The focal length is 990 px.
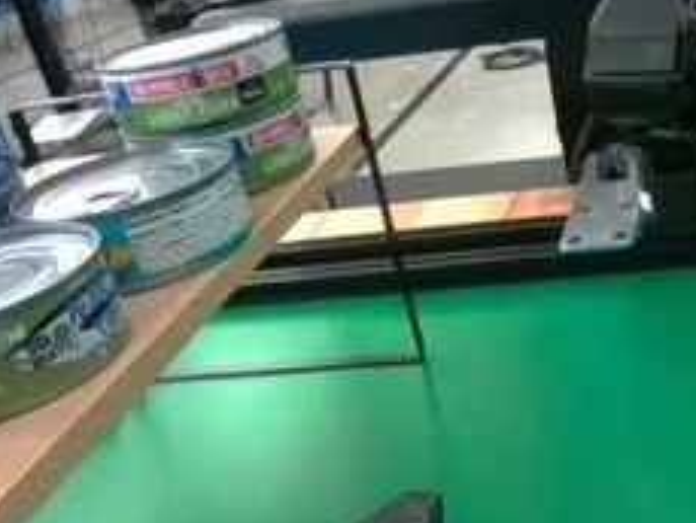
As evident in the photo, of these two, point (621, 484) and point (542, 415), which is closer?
point (621, 484)

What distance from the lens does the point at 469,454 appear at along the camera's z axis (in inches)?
19.53

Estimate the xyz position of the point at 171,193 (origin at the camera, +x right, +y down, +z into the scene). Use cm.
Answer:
(-6.1, -2.4, 38.9)

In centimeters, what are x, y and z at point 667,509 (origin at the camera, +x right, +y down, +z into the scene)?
(14.0, 10.9, 41.2)

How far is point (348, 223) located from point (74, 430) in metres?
0.524

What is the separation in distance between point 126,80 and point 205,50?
0.037m

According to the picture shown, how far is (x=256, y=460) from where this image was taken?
547 mm

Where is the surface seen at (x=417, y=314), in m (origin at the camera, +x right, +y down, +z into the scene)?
(0.048, 0.035, 0.657)

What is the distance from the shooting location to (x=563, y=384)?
1.736 feet

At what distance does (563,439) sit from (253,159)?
0.200 meters

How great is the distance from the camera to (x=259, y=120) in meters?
0.470

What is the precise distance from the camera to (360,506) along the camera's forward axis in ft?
1.580

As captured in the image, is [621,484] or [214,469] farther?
[214,469]

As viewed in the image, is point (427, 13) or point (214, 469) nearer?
point (214, 469)

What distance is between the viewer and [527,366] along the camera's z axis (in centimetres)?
55.7

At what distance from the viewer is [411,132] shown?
11.882 feet

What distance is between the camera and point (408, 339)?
2.056 ft

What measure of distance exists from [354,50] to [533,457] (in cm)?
61.4

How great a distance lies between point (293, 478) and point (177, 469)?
0.241ft

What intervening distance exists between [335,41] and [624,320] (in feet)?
1.730

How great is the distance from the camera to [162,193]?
391 mm

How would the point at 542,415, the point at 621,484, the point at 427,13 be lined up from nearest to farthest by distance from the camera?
the point at 621,484 < the point at 542,415 < the point at 427,13

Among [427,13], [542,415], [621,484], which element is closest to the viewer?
[621,484]
